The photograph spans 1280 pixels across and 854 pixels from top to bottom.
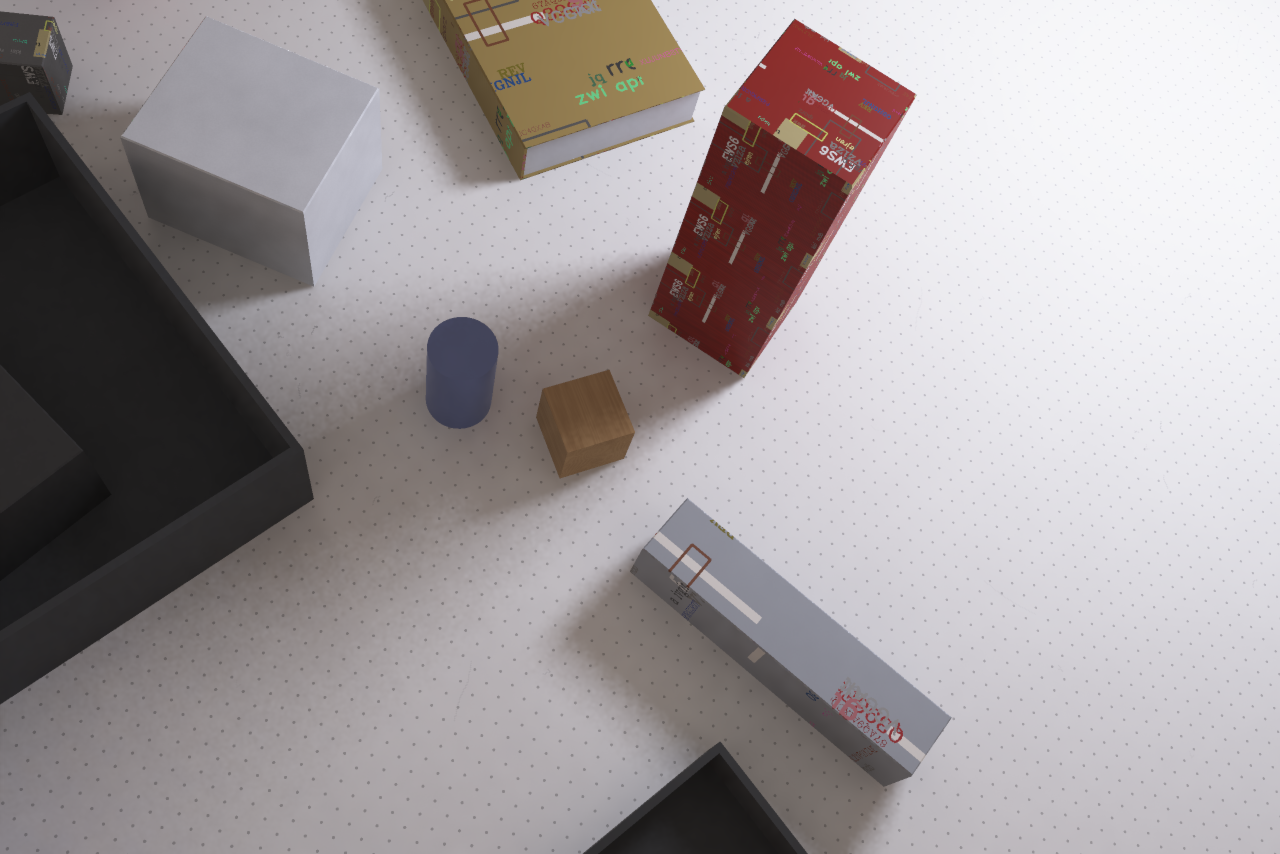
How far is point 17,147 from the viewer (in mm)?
709

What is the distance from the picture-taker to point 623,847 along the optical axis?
0.655 meters

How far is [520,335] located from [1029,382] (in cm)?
32.8

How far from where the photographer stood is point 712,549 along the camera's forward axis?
68.4 cm

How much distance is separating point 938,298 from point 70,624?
0.549 meters

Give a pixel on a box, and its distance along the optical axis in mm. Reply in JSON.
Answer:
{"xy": [790, 645], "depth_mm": 670}

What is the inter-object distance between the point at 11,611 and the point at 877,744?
0.454 m

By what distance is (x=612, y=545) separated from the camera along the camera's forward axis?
722mm

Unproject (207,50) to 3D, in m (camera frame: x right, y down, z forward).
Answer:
(-0.244, -0.212, 0.710)

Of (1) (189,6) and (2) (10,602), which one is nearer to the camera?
(2) (10,602)

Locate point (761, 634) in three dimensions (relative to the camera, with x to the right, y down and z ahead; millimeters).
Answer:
(65, 110, 669)

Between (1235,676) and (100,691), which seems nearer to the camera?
(100,691)

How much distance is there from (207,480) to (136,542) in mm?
49

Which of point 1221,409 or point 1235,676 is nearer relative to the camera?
point 1235,676

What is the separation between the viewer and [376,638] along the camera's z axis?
679 mm

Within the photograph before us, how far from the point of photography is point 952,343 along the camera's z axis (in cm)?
81.3

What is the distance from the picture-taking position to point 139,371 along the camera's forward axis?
71.2 cm

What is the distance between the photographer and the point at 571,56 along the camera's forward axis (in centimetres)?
80.9
